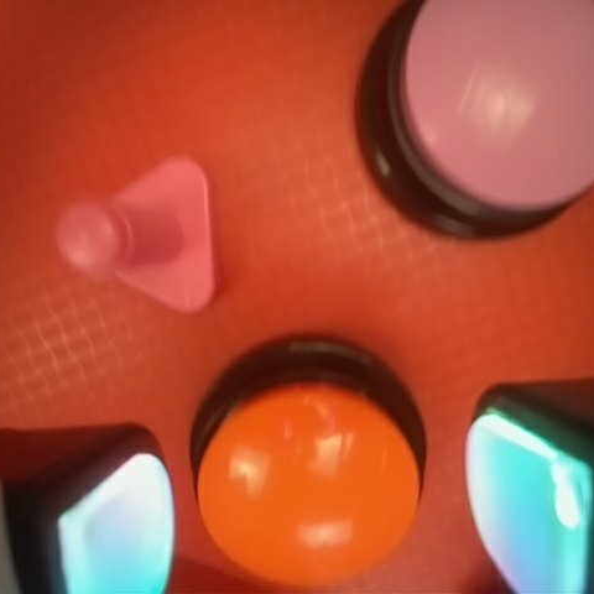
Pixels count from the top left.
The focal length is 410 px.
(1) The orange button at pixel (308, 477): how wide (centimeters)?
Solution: 7
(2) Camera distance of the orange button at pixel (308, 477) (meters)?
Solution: 0.12
